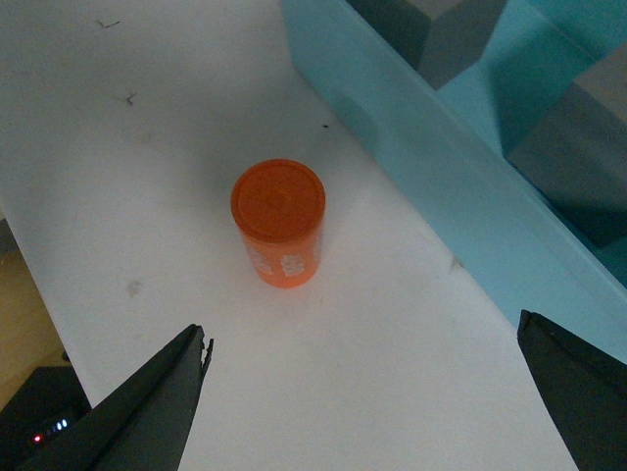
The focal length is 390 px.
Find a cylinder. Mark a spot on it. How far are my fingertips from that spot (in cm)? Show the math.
Where the fingertips would meet: pixel (344, 328), depth ≈ 10.0 cm
Cylinder: pixel (279, 224), depth ≈ 18.2 cm
Forward = object depth - fingertip depth = 18.2 - 10.0 = 8.2 cm
Right of the fingertips ≈ -2.4 cm
Down from the fingertips ≈ -3.0 cm
Distance = √(forward² + right² + down²) = √(8.2² + (-2.4)² + (-3.0)²) = 9.1 cm
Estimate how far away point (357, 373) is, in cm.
23.6
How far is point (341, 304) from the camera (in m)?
0.251
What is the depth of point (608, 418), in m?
0.074
